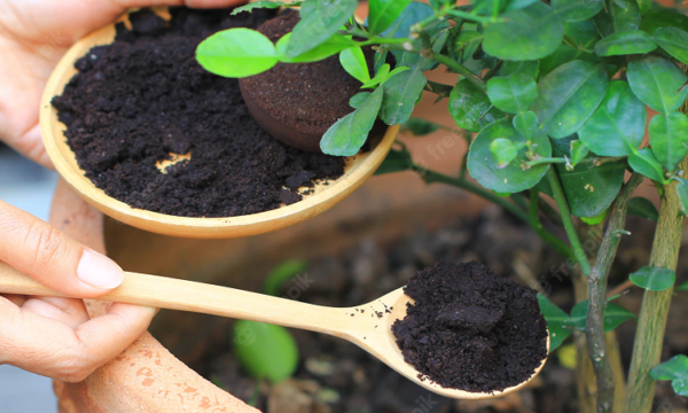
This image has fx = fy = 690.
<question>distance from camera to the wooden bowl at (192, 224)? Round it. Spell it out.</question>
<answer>Twenty-eight centimetres</answer>
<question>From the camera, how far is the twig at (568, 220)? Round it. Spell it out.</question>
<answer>Twenty-five centimetres</answer>
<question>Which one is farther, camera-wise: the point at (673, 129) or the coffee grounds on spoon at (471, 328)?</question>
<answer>The coffee grounds on spoon at (471, 328)</answer>
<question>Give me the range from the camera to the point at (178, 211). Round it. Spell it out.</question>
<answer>Twenty-nine centimetres</answer>
